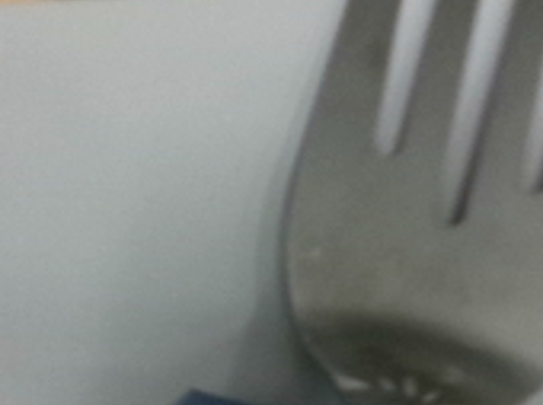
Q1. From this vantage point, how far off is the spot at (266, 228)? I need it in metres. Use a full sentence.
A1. From the lens, the spot at (266, 228) is about 0.132 metres away.

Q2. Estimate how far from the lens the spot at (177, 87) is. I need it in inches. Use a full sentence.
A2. Measured from the camera, the spot at (177, 87) is 5.5 inches away.

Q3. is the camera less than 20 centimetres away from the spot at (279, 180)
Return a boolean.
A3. True

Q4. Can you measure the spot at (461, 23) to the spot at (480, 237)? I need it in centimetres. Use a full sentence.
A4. distance from the spot at (461, 23) to the spot at (480, 237) is roughly 3.3 centimetres

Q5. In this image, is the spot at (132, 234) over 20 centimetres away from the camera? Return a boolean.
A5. False

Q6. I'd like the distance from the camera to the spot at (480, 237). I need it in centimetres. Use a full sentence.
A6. Measured from the camera, the spot at (480, 237) is 13.0 centimetres away.

